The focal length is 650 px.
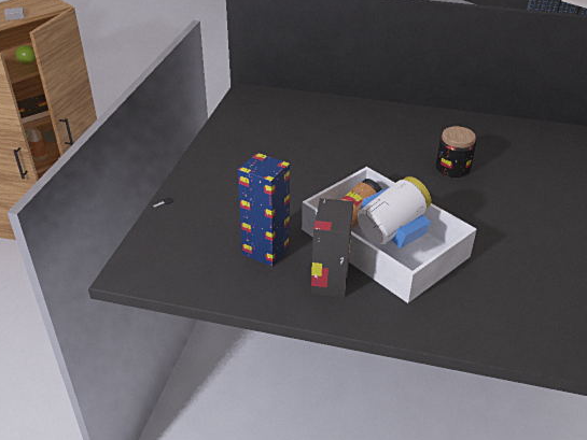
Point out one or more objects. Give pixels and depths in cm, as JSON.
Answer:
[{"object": "jar", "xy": [393, 210], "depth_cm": 127.3}, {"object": "box", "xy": [264, 208], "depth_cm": 124.9}]

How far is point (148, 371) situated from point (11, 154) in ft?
3.318

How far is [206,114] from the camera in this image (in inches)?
81.86

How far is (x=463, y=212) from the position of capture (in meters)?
1.481

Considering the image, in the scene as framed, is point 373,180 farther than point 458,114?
No

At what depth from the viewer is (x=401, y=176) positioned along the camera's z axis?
1.589 m

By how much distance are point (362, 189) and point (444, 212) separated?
0.582ft

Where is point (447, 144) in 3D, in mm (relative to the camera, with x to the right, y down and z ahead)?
(364, -178, 1546)

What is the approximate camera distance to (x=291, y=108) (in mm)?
1852

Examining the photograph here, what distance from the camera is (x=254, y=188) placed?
1233 mm

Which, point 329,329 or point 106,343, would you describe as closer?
point 329,329

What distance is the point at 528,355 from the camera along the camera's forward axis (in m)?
1.158

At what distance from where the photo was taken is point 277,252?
1329 mm

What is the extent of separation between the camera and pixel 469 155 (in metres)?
1.549

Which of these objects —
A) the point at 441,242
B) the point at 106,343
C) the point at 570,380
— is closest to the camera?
the point at 570,380

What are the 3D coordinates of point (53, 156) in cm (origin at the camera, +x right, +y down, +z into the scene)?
(-101.4, -26.8, 276.0)

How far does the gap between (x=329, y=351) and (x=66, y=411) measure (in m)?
0.862

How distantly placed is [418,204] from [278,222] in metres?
0.280
